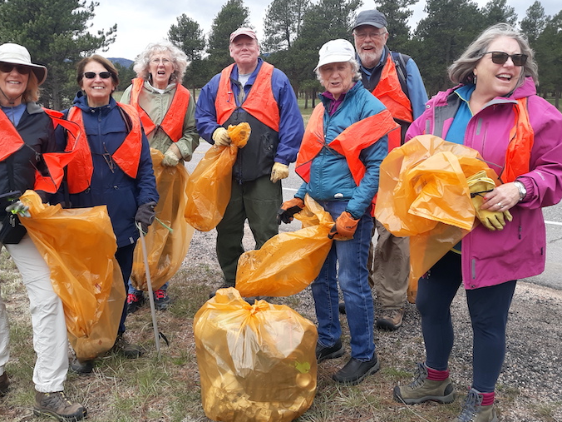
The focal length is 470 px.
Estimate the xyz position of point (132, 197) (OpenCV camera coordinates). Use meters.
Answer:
(-0.97, -0.09, 3.04)

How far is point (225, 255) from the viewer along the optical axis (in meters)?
3.93

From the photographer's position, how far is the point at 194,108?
391 centimetres

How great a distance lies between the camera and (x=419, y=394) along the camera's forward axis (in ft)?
8.23

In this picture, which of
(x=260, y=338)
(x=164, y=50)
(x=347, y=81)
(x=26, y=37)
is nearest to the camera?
(x=260, y=338)

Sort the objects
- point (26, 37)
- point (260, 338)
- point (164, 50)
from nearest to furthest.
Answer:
point (260, 338)
point (164, 50)
point (26, 37)

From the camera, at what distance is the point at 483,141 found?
2.06 m

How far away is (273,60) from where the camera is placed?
1546 inches

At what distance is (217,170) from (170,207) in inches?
25.1

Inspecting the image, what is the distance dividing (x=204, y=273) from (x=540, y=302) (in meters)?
2.78

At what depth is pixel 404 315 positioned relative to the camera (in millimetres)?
3551

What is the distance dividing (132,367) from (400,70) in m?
2.62

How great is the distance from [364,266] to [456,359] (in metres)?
0.83

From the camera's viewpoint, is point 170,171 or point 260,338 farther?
point 170,171

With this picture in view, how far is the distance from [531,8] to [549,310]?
60.6 m

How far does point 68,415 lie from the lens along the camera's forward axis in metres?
2.40

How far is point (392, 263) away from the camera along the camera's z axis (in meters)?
3.48

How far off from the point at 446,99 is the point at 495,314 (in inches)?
39.8

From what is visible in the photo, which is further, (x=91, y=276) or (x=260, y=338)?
(x=91, y=276)

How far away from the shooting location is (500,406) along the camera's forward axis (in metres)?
2.45

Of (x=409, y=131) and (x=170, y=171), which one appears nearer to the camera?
(x=409, y=131)

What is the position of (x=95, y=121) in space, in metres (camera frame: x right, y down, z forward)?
(-1.18, -0.57, 2.91)

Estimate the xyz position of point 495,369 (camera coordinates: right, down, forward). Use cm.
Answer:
(97, 72, 223)
